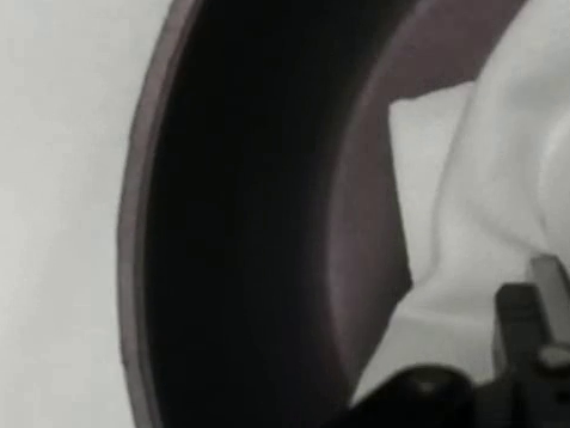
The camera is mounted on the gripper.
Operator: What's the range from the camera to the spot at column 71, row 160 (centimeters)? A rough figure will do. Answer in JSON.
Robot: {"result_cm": 28}
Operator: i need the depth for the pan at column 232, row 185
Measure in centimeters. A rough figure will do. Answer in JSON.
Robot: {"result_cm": 24}
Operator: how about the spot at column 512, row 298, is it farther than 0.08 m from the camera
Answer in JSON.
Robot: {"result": true}
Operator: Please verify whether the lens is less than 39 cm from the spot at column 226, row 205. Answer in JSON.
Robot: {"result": true}
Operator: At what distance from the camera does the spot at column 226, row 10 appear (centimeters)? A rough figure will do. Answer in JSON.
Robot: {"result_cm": 22}
